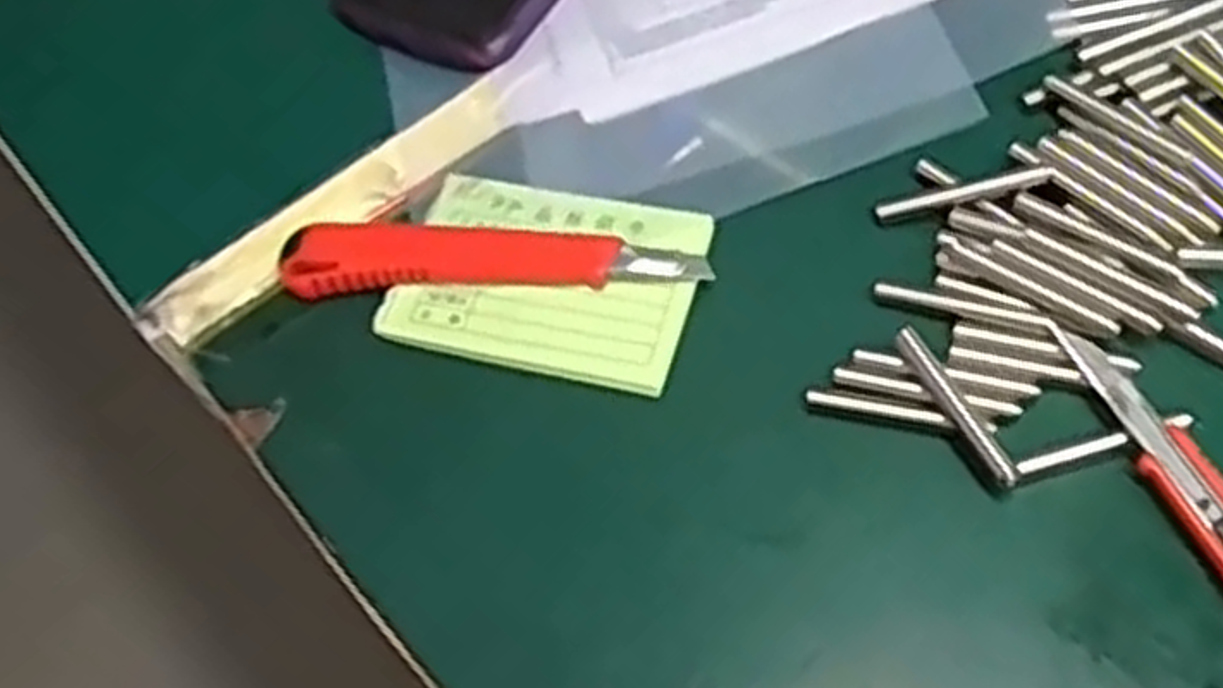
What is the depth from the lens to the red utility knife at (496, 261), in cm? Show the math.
Opposite edges: (278, 275), (703, 256)
True span parallel to the image plane ≈ 14.0 cm
Apparent span = sqrt((703 - 278)^2 + (275 - 256)^2) = 425 px
Focal length ≈ 1300 px
Distance = focal length * true span / apparent span = 1300 * 14.0 / 425 = 42.8 cm
